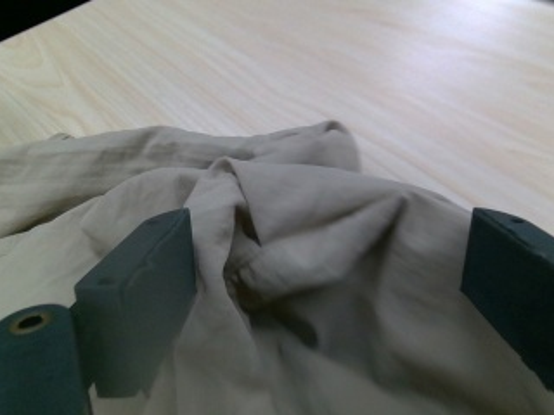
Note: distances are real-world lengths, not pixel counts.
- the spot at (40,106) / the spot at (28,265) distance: 180 millimeters
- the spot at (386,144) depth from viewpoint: 249 millimeters
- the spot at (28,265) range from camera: 190 millimeters
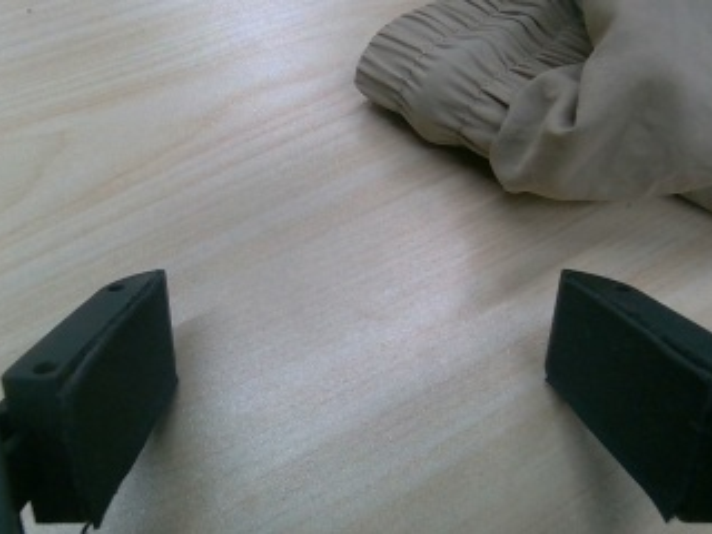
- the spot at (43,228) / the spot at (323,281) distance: 74 millimeters
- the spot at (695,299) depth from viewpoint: 124 millimeters
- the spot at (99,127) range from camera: 135 millimeters
